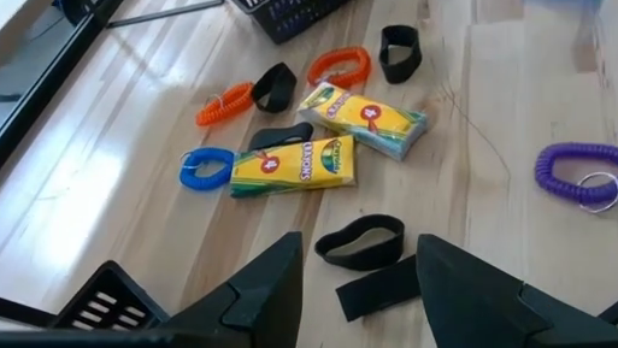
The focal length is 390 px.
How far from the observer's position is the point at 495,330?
0.209ft

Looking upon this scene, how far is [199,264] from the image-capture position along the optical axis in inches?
11.22

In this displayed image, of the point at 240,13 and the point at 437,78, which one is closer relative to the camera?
the point at 437,78

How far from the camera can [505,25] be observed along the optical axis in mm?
314

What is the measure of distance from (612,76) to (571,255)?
0.446ft

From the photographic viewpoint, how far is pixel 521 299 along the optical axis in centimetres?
6.6

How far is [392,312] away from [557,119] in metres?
0.17

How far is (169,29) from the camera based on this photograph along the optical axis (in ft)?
1.66

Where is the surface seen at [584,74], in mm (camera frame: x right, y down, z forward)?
(191, -69, 263)

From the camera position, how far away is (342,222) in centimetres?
26.5

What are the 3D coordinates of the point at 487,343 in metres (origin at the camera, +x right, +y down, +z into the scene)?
(0.031, 0.030, 0.066)

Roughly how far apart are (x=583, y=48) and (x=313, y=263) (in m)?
0.25

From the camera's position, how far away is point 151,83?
447mm

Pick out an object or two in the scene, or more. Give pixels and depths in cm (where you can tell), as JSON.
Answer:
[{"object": "small blue coil", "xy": [209, 167], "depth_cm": 33.7}, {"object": "purple coil band", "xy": [589, 169]}]

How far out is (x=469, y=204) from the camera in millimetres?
240

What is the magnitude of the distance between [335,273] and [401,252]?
0.04 meters

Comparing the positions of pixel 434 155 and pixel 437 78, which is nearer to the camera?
pixel 434 155

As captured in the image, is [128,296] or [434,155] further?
[434,155]
